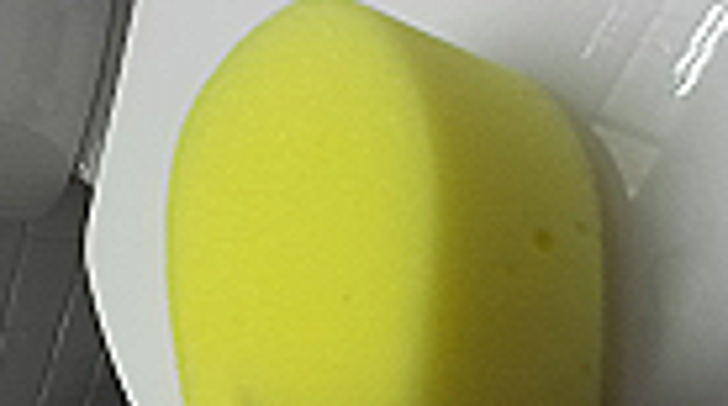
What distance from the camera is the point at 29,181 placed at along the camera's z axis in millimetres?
418

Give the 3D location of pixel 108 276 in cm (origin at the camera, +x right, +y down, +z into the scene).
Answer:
(-18.3, 5.3, 31.9)

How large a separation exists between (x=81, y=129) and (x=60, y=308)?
1.311ft

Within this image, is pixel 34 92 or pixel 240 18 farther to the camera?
pixel 34 92

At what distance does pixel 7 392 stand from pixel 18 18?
2.045ft

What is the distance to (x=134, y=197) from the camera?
0.314 meters

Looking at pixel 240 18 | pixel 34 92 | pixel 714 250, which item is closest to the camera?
pixel 714 250

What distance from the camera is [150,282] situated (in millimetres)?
289

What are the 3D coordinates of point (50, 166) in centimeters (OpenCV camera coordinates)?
(-29.4, -3.5, 41.8)

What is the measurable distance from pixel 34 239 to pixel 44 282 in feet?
0.244

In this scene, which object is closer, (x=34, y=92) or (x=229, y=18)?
(x=229, y=18)

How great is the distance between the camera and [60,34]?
0.368 metres

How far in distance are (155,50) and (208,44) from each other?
6.2 centimetres

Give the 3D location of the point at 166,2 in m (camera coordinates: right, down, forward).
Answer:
(-0.136, -0.137, 0.315)

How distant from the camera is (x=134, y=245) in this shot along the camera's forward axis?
1.006 ft

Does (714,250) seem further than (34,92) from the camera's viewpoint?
No

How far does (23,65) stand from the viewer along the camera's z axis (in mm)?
354

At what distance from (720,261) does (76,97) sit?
1.494 feet

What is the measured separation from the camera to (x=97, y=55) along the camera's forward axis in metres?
0.398

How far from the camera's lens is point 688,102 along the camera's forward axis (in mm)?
103

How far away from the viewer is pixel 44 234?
0.614m

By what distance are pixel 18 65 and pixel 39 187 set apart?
12.7 centimetres

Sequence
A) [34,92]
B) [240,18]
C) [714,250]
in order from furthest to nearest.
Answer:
1. [34,92]
2. [240,18]
3. [714,250]
